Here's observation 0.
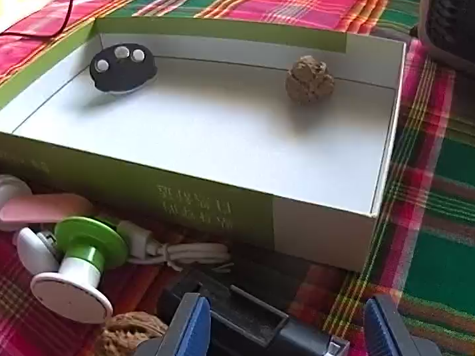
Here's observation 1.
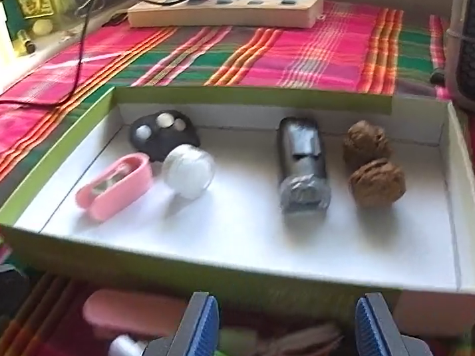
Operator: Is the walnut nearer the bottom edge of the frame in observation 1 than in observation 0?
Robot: yes
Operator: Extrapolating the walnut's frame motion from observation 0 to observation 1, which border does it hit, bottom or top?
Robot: bottom
